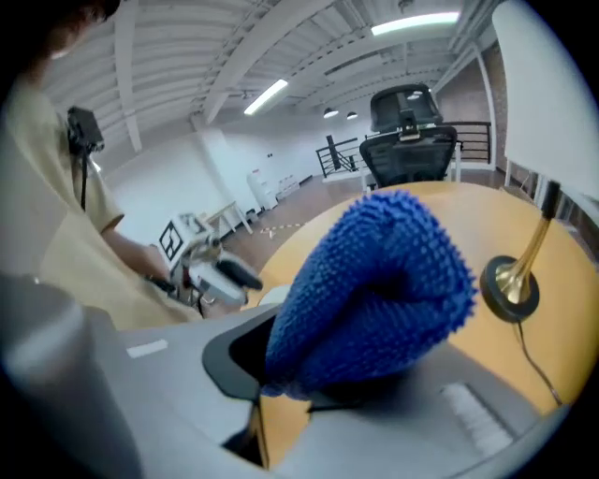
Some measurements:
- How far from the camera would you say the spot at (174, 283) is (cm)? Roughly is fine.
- 18 cm, roughly.
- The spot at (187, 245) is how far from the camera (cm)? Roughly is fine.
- The depth is 17 cm.
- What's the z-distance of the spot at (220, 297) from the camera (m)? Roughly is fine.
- The camera is 0.18 m from the spot at (220, 297).
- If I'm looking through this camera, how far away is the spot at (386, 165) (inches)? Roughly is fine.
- Its depth is about 27 in.
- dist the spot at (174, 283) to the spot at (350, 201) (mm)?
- About 642 mm, straight-line.
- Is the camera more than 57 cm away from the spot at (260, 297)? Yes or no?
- no
